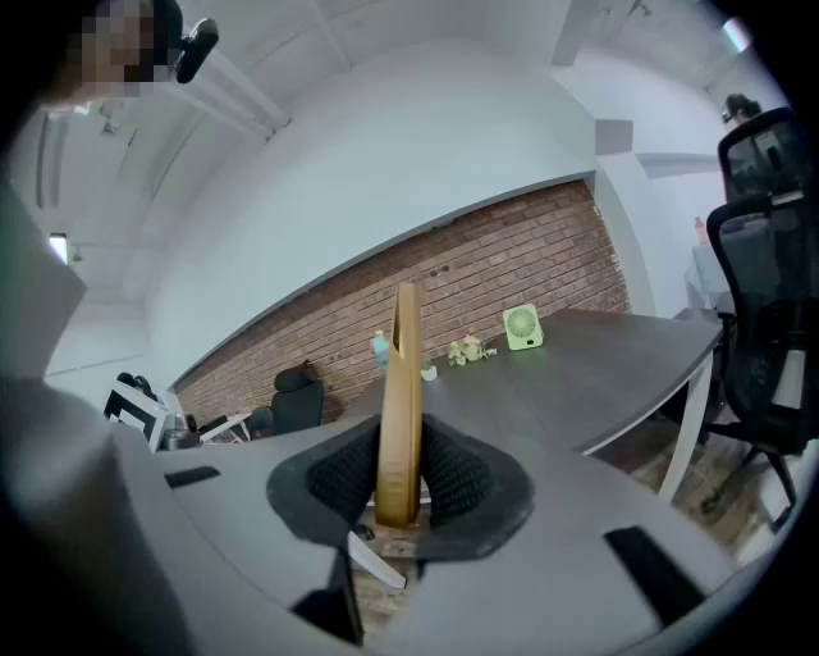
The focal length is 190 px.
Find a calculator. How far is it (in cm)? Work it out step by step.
Position in the image: (399, 411)
Edge pixels: (383, 405), (422, 407)
Size in pixels = √((422 − 383)² + (407 − 405)²) = 39 px
Real size ≈ 1.9 cm
Distance = focal length × real size ÷ size in pixels = 190 × 1.9 ÷ 39 = 9.3 cm
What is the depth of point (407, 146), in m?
0.83
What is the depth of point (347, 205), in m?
0.93
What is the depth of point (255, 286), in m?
1.11
